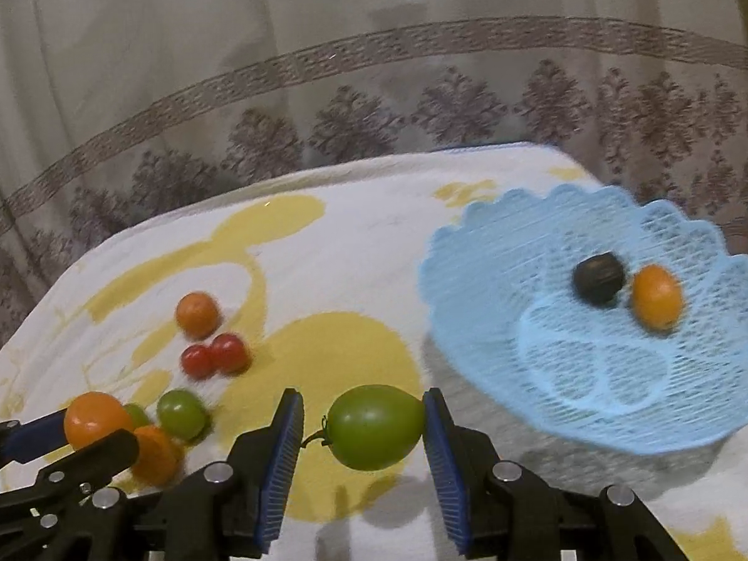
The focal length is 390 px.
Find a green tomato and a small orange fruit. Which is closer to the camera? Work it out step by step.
Green tomato: pixel (376, 435), depth ≈ 10.9 cm
Small orange fruit: pixel (656, 298), depth ≈ 18.2 cm
Depths: 10.9 < 18.2
Closer to the camera: green tomato
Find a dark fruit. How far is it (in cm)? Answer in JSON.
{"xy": [597, 280], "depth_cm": 21.4}
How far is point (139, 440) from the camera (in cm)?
19.4
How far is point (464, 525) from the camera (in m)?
0.067
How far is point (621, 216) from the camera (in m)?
0.233
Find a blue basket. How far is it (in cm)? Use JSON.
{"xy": [489, 294], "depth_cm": 23.3}
